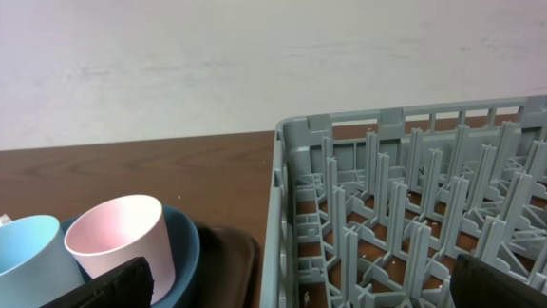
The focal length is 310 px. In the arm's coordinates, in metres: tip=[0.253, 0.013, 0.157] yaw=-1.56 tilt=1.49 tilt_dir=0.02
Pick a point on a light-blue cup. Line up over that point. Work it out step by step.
Light-blue cup: at (36, 271)
Going straight down, the gripper lands: below the picture
Gap right in the picture ~ -0.206 m
Gap up in the picture ~ 0.096 m
Picture right, in the arm's axes = (cos(yaw), sin(yaw)) = (cos(-1.56), sin(-1.56)) = (0.011, -1.000)
Picture up, in the arm's axes = (-sin(yaw), cos(yaw)) = (1.000, 0.011)
Move = gap right * picture right + gap up * picture up = -0.206 * (0.011, -1.000) + 0.096 * (1.000, 0.011) = (0.094, 0.207) m
Target = tip + move = (0.253, 0.013) + (0.094, 0.207) = (0.347, 0.220) m
Length of the move = sqrt(0.094**2 + 0.207**2) = 0.227 m
Lined up before the move (within 0.02 m)? 0.227 >= 0.02, so no
